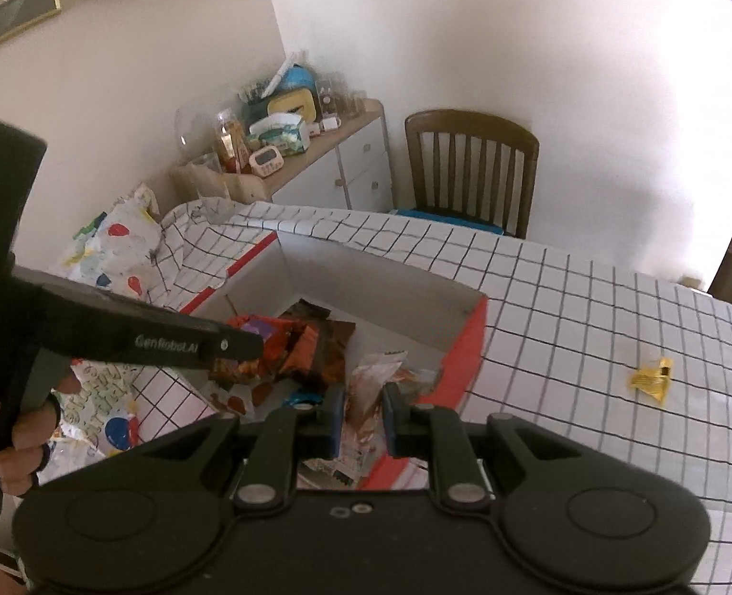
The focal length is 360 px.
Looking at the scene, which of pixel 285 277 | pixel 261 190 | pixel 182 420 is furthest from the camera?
pixel 261 190

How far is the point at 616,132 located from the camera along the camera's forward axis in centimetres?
74.2

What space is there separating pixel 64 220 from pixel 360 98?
0.922 metres

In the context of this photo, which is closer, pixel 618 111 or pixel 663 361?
pixel 663 361

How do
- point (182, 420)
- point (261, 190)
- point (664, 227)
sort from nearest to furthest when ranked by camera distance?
point (182, 420) < point (261, 190) < point (664, 227)

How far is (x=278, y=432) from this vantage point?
0.262 ft

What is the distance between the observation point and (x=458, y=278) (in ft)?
1.520

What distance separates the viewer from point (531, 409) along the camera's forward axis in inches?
12.38

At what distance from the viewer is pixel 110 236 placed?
54.4cm

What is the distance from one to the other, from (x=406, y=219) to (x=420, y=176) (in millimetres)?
635

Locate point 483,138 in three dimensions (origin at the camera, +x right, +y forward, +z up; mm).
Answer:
(340, 926, 465)

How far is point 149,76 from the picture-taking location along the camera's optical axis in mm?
650

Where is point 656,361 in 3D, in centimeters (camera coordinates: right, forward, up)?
(34.4, 31.2, -7.2)

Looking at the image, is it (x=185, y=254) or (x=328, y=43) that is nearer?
(x=185, y=254)

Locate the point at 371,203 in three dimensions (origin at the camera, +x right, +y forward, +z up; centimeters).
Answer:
(1.8, 111.8, 30.2)

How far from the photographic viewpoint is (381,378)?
0.433 ft

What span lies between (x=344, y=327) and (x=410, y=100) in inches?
35.56

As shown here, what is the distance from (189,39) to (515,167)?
3.261 ft

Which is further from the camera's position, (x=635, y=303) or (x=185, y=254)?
(x=185, y=254)

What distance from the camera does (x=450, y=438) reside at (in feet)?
0.255

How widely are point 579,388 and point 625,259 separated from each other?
0.960 m

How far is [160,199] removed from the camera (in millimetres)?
803

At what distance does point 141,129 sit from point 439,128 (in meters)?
0.842
